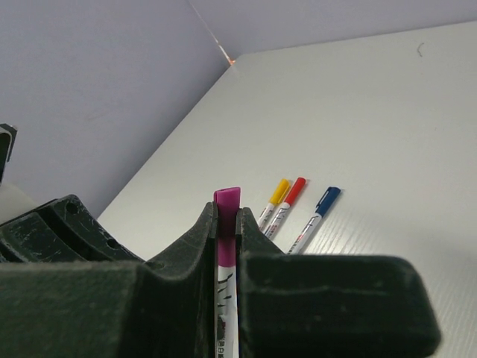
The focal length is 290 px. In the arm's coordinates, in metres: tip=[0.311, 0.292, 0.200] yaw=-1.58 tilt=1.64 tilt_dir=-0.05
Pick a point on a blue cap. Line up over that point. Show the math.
Blue cap: pixel (330, 195)
Where the gripper would land: (238, 210)
Offset right in the picture ≈ 0.016 m
Offset up in the picture ≈ 0.140 m
Picture right, in the arm's axes = (cos(yaw), sin(yaw)) = (cos(-1.58), sin(-1.58)) = (-0.009, -1.000)
Picture up, in the arm's axes = (-sin(yaw), cos(yaw)) = (1.000, -0.009)
Move = offset right × picture right + offset up × picture up = 0.016 × (-0.009, -1.000) + 0.140 × (1.000, -0.009) = (0.140, -0.017) m
Target = tip + move = (0.311, 0.292) + (0.140, -0.017) = (0.451, 0.275) m
Length of the move = √(0.140² + (-0.017)²) = 0.141 m
Lined up before the move (within 0.02 m)? 0.141 ≥ 0.02, so no
